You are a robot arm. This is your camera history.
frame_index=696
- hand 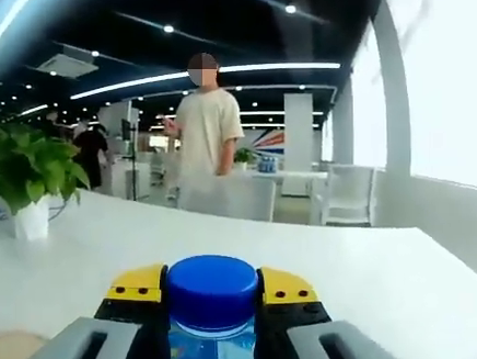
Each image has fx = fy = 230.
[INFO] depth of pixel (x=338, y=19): 8.2 feet
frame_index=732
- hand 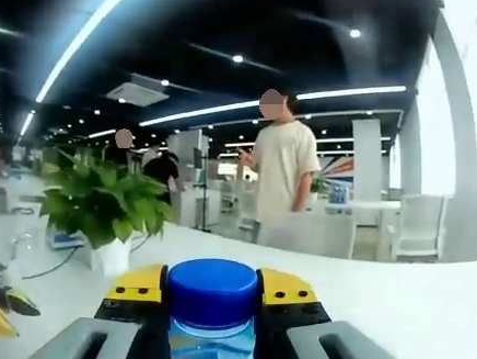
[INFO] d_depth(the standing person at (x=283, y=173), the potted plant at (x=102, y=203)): 3.4 feet
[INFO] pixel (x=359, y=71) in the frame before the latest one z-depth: 10.6 feet
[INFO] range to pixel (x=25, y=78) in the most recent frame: 8.6 feet
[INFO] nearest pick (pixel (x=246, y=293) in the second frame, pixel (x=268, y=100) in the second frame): pixel (x=246, y=293) in the second frame
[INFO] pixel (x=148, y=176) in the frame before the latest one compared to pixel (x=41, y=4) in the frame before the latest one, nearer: pixel (x=41, y=4) in the frame before the latest one
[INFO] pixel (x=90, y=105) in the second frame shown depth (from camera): 13.6 feet
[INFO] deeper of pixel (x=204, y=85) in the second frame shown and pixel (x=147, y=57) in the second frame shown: pixel (x=204, y=85) in the second frame shown
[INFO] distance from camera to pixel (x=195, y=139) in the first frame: 4.8 feet
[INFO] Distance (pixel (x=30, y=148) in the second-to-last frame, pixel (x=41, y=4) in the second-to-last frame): 10.0 feet
